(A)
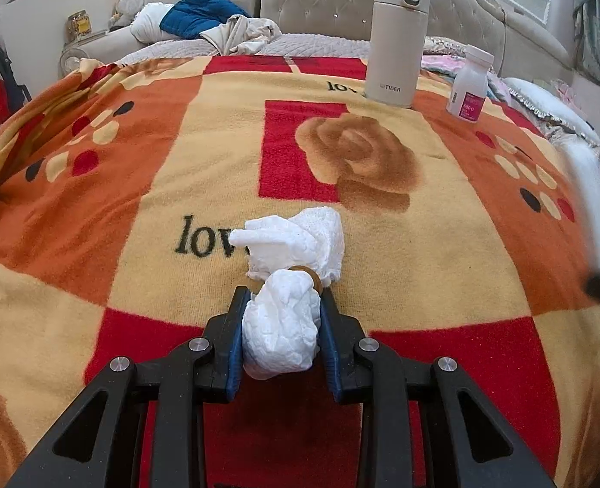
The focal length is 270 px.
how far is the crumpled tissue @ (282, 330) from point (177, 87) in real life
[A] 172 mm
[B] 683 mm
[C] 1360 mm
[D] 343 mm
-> D
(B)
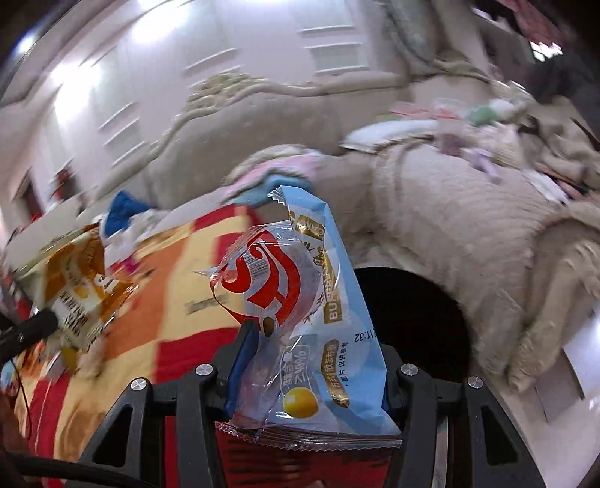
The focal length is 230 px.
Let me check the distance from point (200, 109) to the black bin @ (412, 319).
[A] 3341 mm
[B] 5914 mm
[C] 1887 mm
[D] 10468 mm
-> C
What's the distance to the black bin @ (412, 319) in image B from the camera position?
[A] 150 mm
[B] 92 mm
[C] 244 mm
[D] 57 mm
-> C
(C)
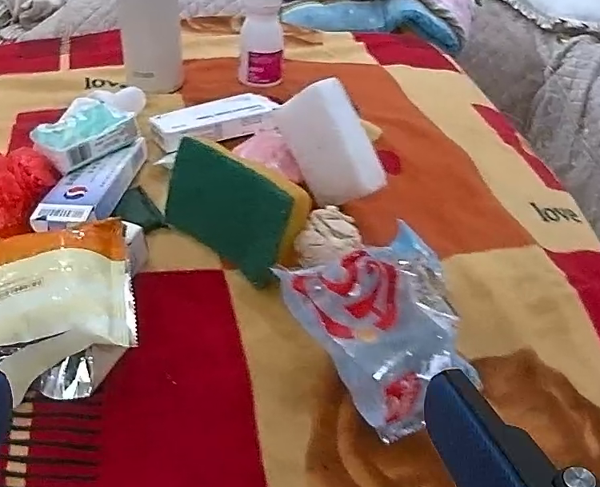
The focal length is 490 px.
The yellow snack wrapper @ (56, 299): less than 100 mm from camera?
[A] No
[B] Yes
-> A
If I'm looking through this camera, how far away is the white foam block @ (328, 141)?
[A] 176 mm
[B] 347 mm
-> B
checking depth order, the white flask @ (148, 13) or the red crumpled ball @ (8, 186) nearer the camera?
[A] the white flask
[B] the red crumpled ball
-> B
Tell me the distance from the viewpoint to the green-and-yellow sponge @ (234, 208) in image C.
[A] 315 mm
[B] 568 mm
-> A
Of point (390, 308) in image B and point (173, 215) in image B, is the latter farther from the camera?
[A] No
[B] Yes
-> B
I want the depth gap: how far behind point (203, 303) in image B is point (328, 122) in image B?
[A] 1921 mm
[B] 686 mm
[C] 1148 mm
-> C
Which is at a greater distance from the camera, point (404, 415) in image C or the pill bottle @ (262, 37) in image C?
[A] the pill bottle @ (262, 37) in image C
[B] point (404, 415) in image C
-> A
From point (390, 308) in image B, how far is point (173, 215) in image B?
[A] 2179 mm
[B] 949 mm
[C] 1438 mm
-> C
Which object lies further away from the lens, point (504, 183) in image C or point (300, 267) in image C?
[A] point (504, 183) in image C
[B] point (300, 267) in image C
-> A
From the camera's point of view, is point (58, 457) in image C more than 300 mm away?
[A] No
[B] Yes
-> A
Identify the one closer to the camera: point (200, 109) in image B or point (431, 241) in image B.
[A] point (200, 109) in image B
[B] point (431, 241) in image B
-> B
